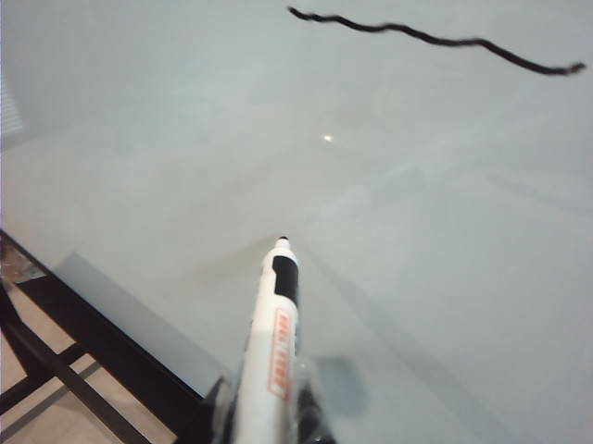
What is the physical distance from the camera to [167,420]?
380mm

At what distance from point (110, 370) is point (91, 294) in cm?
9.0

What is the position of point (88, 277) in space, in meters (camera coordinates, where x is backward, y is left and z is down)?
(-0.454, 0.229, 0.062)

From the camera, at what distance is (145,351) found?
1.401ft

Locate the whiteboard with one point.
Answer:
(444,203)

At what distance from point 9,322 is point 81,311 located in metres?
0.60

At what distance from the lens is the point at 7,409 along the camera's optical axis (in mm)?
1030

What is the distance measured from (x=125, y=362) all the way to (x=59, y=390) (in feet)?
2.97

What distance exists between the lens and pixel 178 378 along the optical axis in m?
0.41

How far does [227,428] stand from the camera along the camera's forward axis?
3.14 inches

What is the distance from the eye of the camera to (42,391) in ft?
3.68

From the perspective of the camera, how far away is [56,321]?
1.509 ft

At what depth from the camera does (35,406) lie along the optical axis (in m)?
1.09

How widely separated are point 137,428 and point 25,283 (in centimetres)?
37.9

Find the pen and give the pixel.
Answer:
[275, 320]

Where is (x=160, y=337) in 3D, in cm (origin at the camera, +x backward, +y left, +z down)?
(-39.8, 13.3, 11.0)
